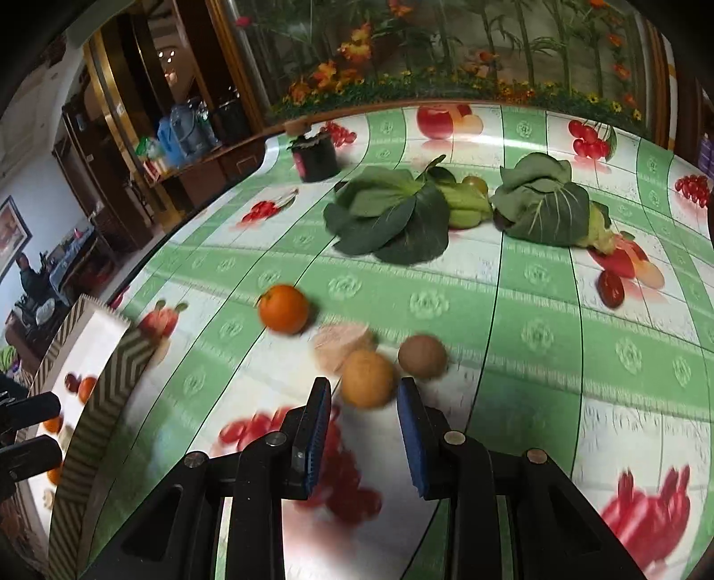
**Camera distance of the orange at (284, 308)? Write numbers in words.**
Fifteen centimetres

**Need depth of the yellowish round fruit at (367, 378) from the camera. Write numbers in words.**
Twelve centimetres

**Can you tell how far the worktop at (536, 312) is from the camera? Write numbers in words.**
Fourteen centimetres

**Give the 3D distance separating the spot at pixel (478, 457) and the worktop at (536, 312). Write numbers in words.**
Eleven centimetres

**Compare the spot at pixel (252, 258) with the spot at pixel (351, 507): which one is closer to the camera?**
The spot at pixel (351, 507)

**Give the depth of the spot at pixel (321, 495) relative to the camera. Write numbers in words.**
Eleven centimetres

